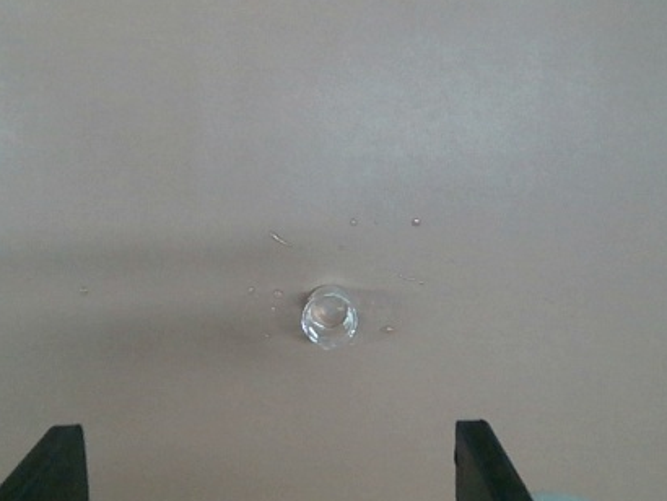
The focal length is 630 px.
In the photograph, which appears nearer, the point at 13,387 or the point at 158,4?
the point at 158,4

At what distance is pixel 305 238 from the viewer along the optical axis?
0.639 metres

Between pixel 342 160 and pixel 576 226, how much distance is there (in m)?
0.247

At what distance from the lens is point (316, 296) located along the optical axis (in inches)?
25.48

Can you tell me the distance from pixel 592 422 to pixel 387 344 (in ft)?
0.751

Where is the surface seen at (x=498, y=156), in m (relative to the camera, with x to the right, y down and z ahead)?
(0.166, -0.095, 0.633)

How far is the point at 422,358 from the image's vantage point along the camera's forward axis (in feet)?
2.161

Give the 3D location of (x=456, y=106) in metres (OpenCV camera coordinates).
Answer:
(0.123, -0.145, 0.626)

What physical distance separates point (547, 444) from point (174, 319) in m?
0.407

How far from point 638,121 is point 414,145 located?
0.228m

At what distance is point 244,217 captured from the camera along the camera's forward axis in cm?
63.4

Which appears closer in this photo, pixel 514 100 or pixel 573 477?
pixel 514 100

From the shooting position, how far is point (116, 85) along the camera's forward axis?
0.614 meters

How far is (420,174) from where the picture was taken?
0.634m

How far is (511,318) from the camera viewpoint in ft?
2.150

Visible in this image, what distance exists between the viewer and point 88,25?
1.987 feet
